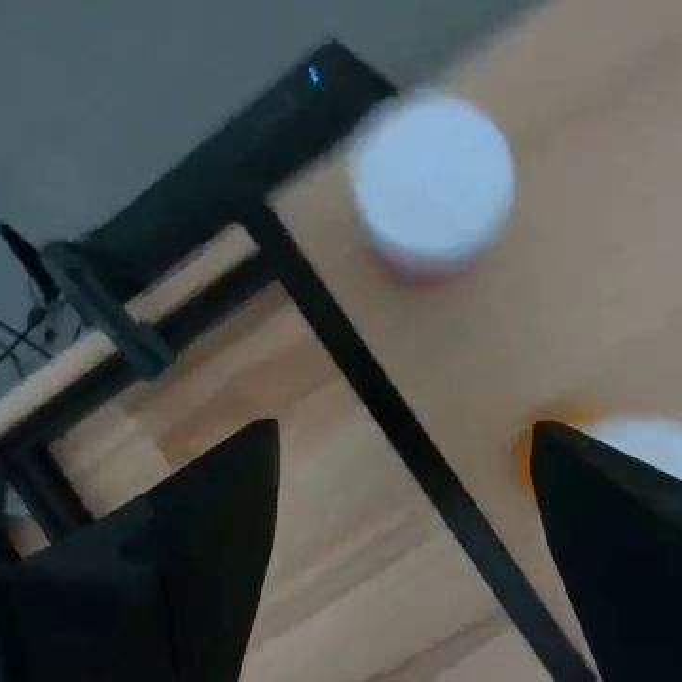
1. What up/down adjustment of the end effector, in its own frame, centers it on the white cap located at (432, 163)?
Up 4.7 centimeters
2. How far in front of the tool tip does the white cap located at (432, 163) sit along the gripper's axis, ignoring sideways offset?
Approximately 5.4 centimeters
